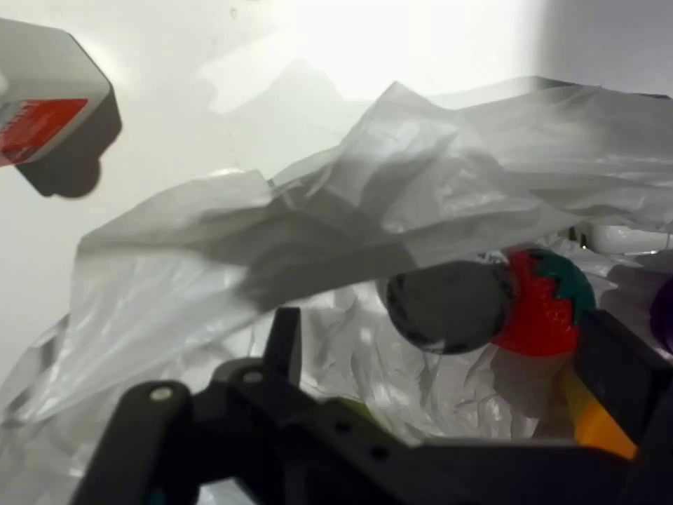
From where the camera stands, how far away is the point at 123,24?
0.225 meters

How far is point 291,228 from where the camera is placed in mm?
143

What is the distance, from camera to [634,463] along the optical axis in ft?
0.260

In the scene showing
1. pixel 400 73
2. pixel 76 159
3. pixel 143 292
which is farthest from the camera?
pixel 76 159

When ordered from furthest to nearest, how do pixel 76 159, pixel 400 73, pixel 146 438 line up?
pixel 76 159 → pixel 400 73 → pixel 146 438

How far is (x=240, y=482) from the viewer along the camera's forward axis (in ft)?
0.377

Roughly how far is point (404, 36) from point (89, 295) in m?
0.157

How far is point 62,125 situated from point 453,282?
18.2 centimetres

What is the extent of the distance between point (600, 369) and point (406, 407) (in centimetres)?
12.7

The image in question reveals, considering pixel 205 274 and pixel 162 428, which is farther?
pixel 205 274

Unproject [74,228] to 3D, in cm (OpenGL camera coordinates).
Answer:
(-12.9, 1.2, -25.6)

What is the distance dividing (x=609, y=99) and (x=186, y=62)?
0.558 ft

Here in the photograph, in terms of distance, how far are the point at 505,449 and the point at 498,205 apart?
0.222 ft

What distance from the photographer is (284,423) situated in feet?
0.308

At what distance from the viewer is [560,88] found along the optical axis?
0.196 metres

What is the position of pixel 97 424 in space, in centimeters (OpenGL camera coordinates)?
(-9.7, -7.0, -21.0)

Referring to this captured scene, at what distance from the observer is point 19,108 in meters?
0.184

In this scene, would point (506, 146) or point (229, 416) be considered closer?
point (229, 416)

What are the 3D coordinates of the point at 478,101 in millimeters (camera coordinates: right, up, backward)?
(60, 64, -217)

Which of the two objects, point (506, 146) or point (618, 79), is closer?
point (506, 146)

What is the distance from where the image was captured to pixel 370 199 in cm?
13.8

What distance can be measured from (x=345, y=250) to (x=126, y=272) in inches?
2.37

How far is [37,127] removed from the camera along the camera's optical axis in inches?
8.25
